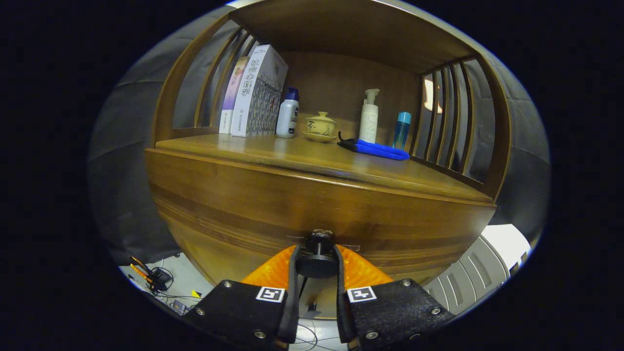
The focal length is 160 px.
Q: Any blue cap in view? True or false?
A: true
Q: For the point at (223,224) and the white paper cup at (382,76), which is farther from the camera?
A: I don't see the white paper cup anywhere in the frame.
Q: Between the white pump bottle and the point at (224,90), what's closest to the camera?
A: the point at (224,90)
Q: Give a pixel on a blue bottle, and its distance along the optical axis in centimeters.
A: (401,129), 35.2cm
